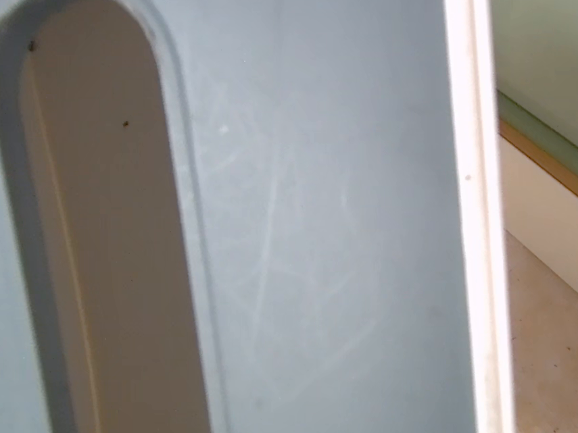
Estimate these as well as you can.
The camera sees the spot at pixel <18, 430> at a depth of 8.3 centimeters.
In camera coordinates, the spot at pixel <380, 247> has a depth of 6.3 centimeters.
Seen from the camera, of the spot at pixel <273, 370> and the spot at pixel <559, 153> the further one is the spot at pixel <559, 153>.
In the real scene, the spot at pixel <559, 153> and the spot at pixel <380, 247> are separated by 16.9 centimeters, point to point.
